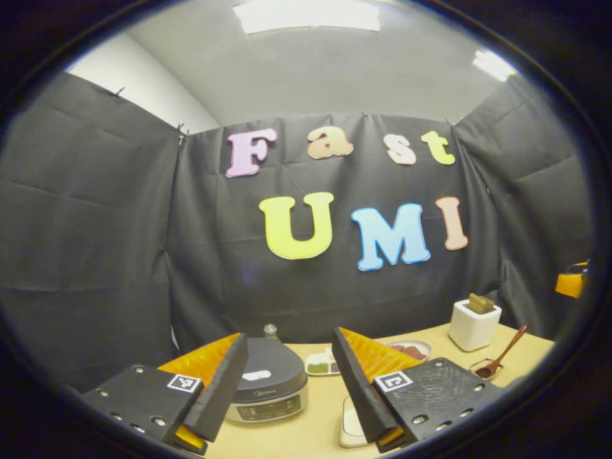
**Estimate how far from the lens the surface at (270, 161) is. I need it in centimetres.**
About 106.0 centimetres

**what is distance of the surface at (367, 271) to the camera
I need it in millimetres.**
About 901 millimetres

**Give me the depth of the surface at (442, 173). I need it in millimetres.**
About 998 millimetres

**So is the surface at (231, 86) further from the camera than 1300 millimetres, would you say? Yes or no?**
Yes

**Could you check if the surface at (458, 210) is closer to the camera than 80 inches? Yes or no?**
Yes

